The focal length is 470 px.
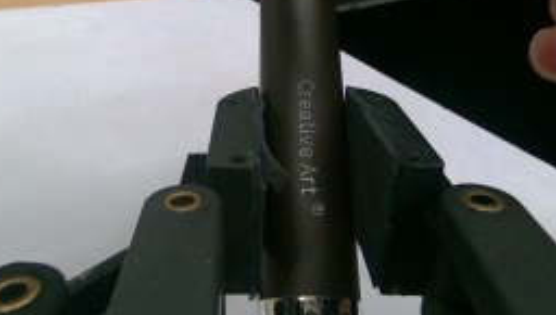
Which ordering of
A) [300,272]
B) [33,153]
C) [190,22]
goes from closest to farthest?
[300,272], [33,153], [190,22]

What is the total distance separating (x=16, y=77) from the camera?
0.263m

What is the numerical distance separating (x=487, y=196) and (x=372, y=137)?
0.019 m

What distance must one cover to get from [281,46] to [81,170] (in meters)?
0.160

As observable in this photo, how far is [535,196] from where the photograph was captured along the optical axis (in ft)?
1.023

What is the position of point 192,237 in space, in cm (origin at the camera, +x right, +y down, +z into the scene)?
(-1.1, 1.0, 6.1)

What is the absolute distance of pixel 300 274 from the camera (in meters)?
0.079

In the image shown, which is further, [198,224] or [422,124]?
[422,124]

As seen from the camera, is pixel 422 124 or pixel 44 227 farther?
pixel 422 124

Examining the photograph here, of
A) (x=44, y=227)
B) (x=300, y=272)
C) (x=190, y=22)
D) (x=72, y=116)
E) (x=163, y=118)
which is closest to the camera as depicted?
(x=300, y=272)

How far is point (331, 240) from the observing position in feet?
0.264

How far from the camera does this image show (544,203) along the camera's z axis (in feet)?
1.011

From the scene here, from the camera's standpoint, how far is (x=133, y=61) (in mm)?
312

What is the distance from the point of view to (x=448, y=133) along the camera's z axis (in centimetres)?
35.3

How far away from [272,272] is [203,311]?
3.1cm

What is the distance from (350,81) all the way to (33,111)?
0.795ft

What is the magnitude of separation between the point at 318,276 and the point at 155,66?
0.876 ft

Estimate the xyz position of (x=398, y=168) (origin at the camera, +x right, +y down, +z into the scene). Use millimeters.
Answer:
(18, 1, 70)

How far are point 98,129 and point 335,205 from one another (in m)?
0.195

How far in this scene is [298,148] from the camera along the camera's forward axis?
0.275 ft

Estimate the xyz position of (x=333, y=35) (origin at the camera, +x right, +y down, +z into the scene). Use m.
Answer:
(0.011, -0.025, 0.095)

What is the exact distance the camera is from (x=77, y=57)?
29.8cm
